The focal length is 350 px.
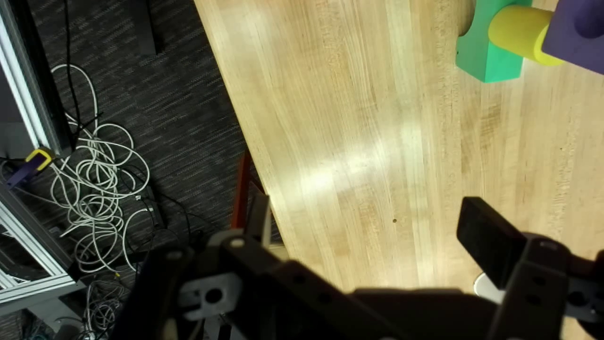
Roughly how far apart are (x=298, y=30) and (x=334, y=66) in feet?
0.199

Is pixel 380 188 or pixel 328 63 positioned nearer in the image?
pixel 328 63

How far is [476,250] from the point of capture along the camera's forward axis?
145 millimetres

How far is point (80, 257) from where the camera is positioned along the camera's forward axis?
179.6 centimetres

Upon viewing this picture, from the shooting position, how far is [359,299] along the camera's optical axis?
88 mm

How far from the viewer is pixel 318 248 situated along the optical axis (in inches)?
22.47

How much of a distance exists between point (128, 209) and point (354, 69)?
159.0 cm

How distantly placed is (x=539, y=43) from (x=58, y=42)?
5.256 feet

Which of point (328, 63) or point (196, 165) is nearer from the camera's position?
point (328, 63)

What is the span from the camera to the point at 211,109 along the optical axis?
4.834 feet

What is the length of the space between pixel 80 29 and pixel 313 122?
51.55 inches

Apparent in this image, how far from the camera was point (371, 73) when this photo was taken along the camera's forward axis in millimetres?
429

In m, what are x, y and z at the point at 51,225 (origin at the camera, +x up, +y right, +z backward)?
(-0.275, -1.247, -1.722)

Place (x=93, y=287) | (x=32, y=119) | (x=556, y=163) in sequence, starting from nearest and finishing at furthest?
(x=556, y=163)
(x=32, y=119)
(x=93, y=287)

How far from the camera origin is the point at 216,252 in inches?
4.48

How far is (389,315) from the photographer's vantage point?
84mm

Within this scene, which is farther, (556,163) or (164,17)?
(164,17)

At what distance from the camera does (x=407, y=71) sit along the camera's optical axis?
428 mm

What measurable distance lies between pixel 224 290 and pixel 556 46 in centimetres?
28.3

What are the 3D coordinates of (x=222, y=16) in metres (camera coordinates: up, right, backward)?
(0.175, -0.092, -0.396)

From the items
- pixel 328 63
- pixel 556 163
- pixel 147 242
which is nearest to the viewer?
pixel 328 63

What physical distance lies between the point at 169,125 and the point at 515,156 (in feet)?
4.459

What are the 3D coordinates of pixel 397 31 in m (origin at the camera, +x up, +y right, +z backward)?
(0.162, 0.111, -0.406)
